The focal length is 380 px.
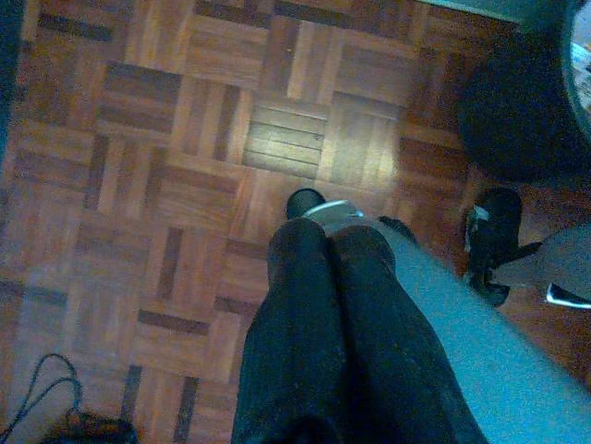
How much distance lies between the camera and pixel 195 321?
2.086 feet

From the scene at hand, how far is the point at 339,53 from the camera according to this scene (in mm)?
605

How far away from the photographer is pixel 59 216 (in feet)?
2.056

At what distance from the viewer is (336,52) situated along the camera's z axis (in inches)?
23.80

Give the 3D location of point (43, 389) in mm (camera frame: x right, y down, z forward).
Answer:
(-446, 294, 651)

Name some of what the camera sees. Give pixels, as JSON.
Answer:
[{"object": "dark cable", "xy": [38, 398]}]

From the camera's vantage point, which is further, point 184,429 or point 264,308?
point 184,429

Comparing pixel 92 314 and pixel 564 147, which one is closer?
pixel 564 147

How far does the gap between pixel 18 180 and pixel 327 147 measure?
1.710 ft

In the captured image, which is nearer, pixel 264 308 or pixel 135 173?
pixel 264 308

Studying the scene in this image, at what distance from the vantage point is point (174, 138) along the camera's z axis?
0.614 m

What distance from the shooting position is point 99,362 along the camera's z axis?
64.5cm

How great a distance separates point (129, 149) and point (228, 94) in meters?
0.187

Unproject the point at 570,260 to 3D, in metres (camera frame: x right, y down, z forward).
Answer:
(0.291, 0.041, 0.395)

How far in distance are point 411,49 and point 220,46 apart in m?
0.311

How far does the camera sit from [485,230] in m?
0.600

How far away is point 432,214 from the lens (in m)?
0.625

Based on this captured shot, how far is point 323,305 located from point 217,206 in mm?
577
